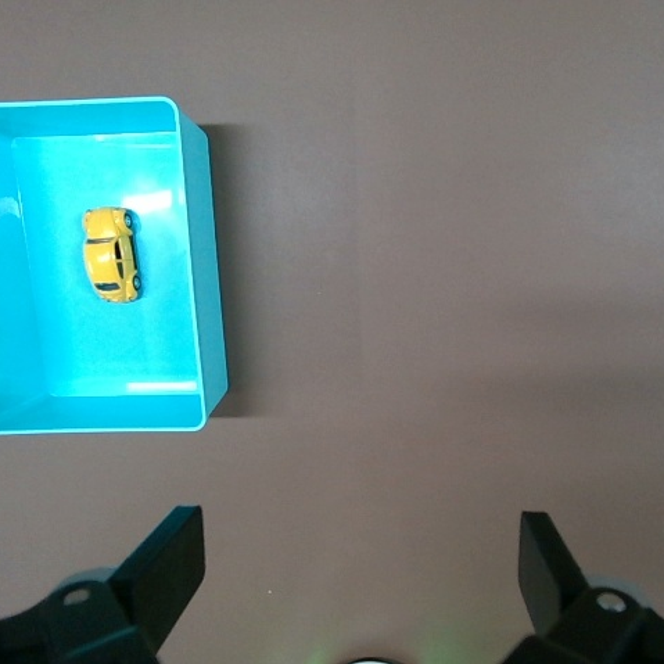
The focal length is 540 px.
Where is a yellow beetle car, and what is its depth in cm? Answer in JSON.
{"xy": [110, 252], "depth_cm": 56.9}
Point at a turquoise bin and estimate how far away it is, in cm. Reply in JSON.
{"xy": [61, 359], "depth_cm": 63.2}
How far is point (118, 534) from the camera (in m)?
0.672
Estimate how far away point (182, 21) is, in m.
0.566
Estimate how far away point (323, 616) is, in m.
0.689
